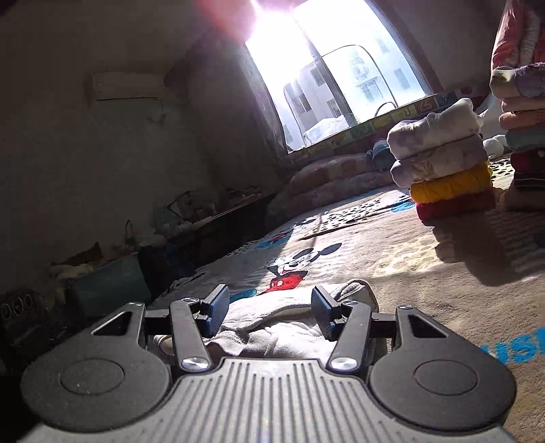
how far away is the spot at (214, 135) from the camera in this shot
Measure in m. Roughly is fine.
2.44 meters.
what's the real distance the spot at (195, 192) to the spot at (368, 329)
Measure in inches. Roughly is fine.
91 inches.
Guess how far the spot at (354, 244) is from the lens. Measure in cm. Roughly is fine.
53 centimeters.
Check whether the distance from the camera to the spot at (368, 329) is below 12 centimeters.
Yes.
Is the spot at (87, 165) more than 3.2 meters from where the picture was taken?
No.
